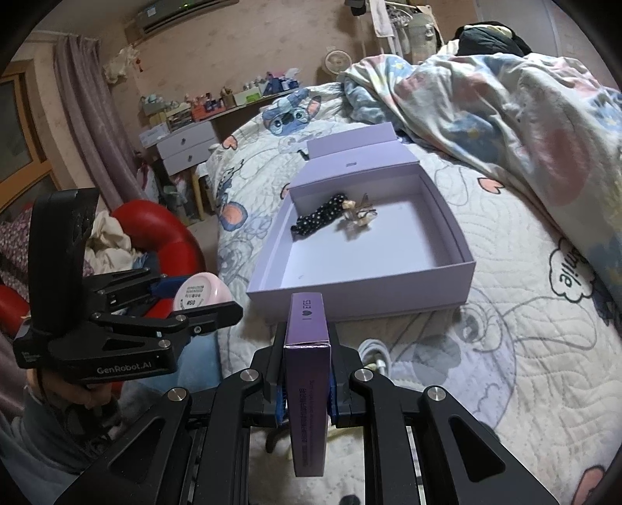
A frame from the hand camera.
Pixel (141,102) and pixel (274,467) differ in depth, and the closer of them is pixel (274,467).
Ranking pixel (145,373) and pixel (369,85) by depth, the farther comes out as pixel (369,85).
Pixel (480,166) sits 34 centimeters from the camera.
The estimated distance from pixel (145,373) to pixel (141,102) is 208 centimeters.
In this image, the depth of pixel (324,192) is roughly 38 centimeters.
